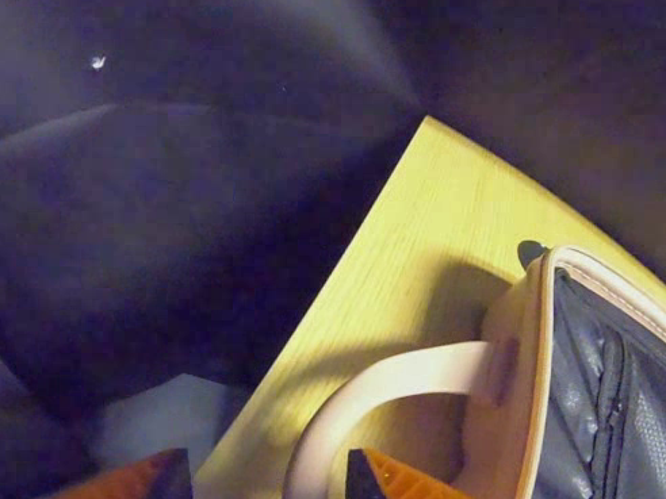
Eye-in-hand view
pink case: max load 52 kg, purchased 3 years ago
From where the camera sits, does the surface at 283,467 lie nearer than the surface at 517,191? Format: JSON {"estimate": true}
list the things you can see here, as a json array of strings ["pale pink bag or case with a handle", "light wooden surface", "dark background", "orange and black gripper fingers"]
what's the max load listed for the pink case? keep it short 52 kg
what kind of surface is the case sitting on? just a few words a light wooden surface
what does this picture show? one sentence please a pale pink case with a curved handle and a dark lining sits on a light wooden surface, with orange gripper tips at the bottom edge.
What is the distance between the camera and the pink handle @ 318,445? I need it in metres. Format: JSON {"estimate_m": 0.130}
